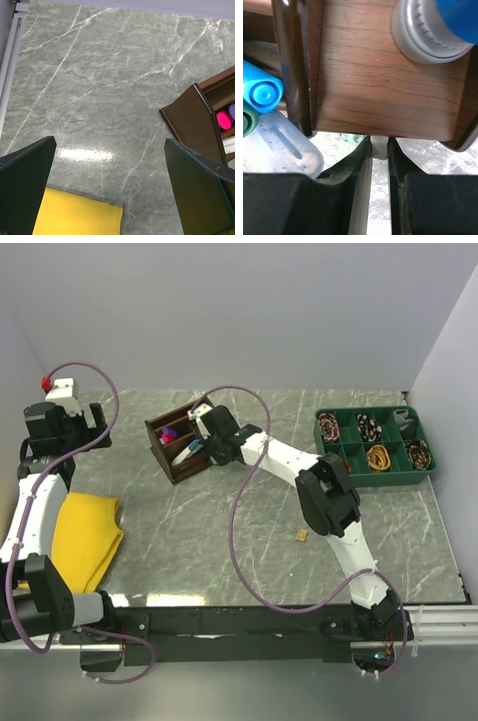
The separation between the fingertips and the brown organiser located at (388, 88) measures 7.0 cm.
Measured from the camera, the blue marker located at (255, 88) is 6.0 cm away.
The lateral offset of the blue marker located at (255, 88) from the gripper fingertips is 3.6 cm to the left.
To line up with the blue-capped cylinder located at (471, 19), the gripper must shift right.
